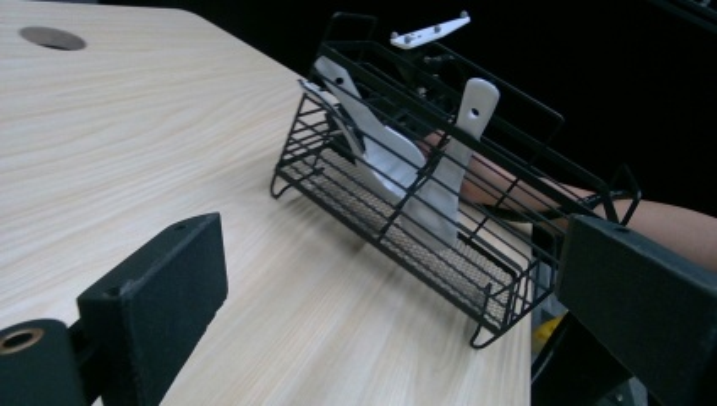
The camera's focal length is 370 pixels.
(1) Please compare pixel (293, 80) and pixel (443, 178) and say which is nearer to the camera.
Solution: Pixel (443, 178)
(2) camera to the basket at (423, 178) distance pls
Solution: About 23.2 cm
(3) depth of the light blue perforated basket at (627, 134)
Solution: Not in this picture
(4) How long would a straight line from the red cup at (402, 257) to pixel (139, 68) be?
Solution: No red cup in this image
